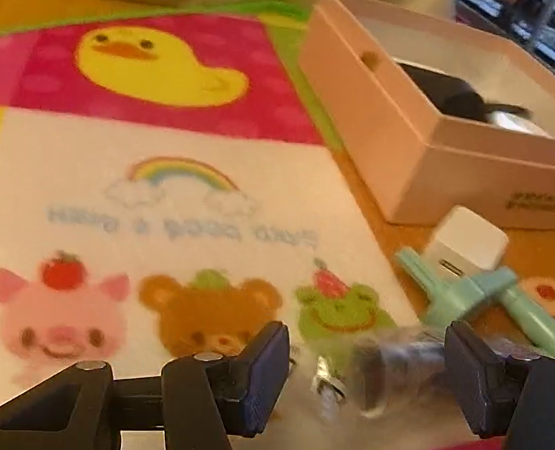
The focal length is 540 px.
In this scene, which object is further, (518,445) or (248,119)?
(248,119)

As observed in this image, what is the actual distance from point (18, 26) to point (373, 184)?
0.974 feet

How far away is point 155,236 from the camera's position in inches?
9.15

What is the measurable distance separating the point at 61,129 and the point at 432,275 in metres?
0.205

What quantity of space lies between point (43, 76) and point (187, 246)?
16.4 centimetres

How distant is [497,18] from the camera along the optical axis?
2548 millimetres

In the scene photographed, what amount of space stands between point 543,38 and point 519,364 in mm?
2727

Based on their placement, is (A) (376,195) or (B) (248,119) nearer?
(A) (376,195)

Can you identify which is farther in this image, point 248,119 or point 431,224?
point 248,119

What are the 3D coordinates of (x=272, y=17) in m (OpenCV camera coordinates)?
(-0.009, -0.200, 0.493)

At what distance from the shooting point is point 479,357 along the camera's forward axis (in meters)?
0.108

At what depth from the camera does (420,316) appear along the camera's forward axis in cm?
24.1

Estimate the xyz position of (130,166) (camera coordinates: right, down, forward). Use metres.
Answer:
(-0.075, -0.029, 0.264)

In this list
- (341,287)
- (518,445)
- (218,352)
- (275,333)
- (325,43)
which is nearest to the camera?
(518,445)

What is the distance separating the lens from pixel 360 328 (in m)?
0.225

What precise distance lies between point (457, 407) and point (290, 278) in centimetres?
9.1

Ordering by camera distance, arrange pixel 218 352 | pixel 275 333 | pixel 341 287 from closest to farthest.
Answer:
1. pixel 275 333
2. pixel 218 352
3. pixel 341 287

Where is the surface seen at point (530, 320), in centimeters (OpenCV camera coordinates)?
(12.3, 4.8, 24.0)

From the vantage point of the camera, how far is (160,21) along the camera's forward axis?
1.383ft

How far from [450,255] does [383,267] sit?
0.034 m

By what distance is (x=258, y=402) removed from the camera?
104 mm

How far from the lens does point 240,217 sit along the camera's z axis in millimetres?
260

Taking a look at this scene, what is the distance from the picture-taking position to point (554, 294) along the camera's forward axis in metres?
0.280
